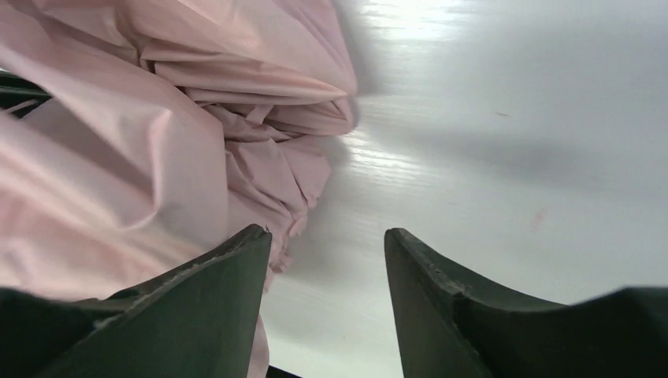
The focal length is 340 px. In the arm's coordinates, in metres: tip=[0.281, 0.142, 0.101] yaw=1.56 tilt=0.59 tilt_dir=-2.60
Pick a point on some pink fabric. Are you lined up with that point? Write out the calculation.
Pink fabric: at (146, 165)
Going straight down, the gripper lands at: (370, 170)
Error right in the picture ≈ -0.058 m
Error up in the picture ≈ 0.033 m
Picture right, in the arm's axes = (cos(yaw), sin(yaw)) = (cos(1.56), sin(1.56)) = (0.011, 1.000)
Picture up, in the arm's axes = (-sin(yaw), cos(yaw)) = (-1.000, 0.011)
Move = error right × picture right + error up × picture up = -0.058 × (0.011, 1.000) + 0.033 × (-1.000, 0.011) = (-0.034, -0.058) m
New position = tip + move = (0.281, 0.142) + (-0.034, -0.058) = (0.247, 0.084) m
Distance to move = √((-0.034)² + (-0.058)²) = 0.067 m
Lined up (within 0.02 m)? 0.067 ≥ 0.02, so no
